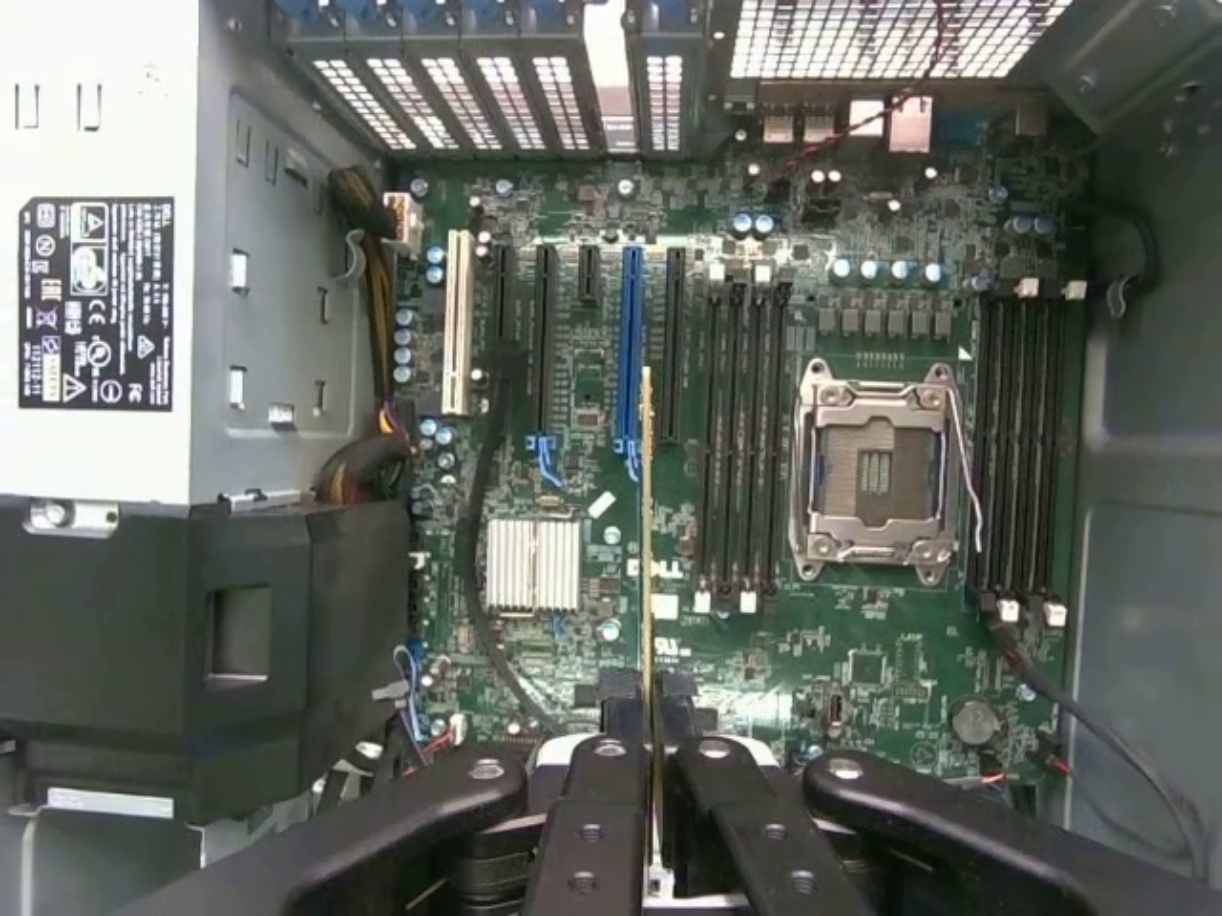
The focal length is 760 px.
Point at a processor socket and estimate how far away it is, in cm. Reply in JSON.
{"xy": [879, 470], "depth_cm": 34.7}
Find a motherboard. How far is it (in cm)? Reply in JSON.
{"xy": [860, 670], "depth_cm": 35.3}
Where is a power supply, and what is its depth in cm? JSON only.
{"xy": [117, 229], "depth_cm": 22.4}
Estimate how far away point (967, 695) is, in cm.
34.8
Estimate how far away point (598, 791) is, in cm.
9.6
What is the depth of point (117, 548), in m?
0.224
